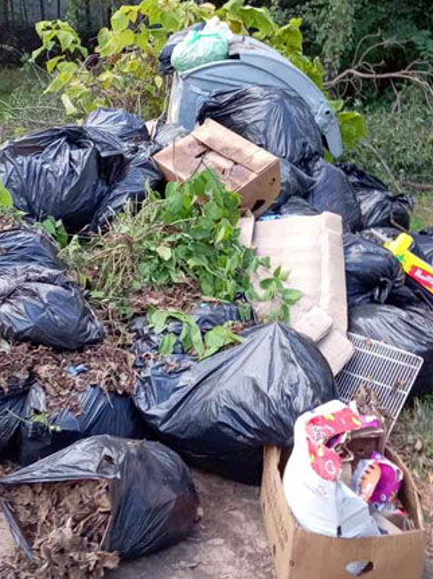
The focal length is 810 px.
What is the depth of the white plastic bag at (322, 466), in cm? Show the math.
Edges: (329, 401), (352, 537)
Actual span ≈ 38.3 cm
Apparent span = sqrt((352 - 329)^2 + (537 - 401)^2) = 138 px
Distance = focal length * actual span / apparent span = 810 * 38.3 / 138 = 224.8 cm
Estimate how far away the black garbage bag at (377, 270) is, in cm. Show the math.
Edges: (360, 233), (360, 303)
Actual span ≈ 31.9 cm
Apparent span = 303 - 233 = 70 px
Distance = focal length * actual span / apparent span = 810 * 31.9 / 70 = 369.1 cm
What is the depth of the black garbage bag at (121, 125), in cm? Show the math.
Edges: (89, 114), (150, 139)
Actual span ≈ 36.9 cm
Apparent span = sqrt((150 - 89)^2 + (139 - 114)^2) = 66 px
Distance = focal length * actual span / apparent span = 810 * 36.9 / 66 = 452.9 cm
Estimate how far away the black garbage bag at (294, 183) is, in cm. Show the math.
Edges: (280, 159), (280, 207)
Actual span ≈ 25.9 cm
Apparent span = 207 - 159 = 48 px
Distance = focal length * actual span / apparent span = 810 * 25.9 / 48 = 437.1 cm
